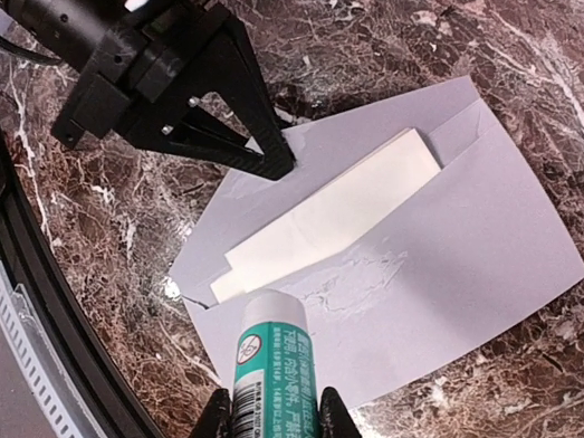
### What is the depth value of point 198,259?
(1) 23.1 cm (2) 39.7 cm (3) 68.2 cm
1

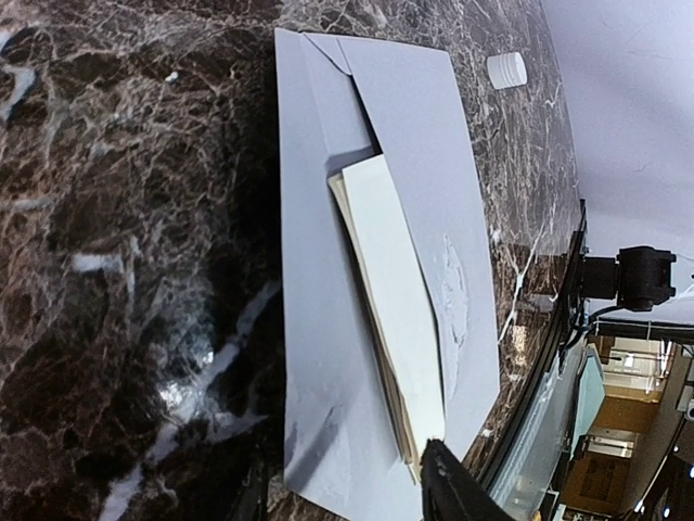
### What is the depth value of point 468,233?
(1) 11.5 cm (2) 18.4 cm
2

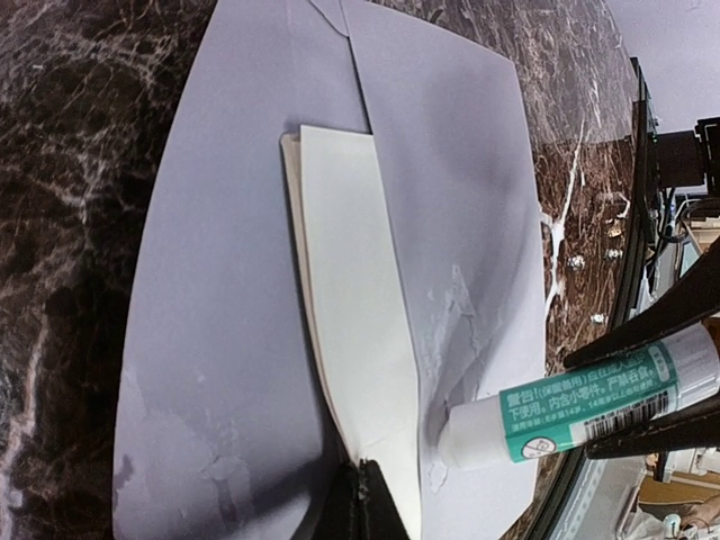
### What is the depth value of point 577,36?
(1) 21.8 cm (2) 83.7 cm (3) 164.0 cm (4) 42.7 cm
1

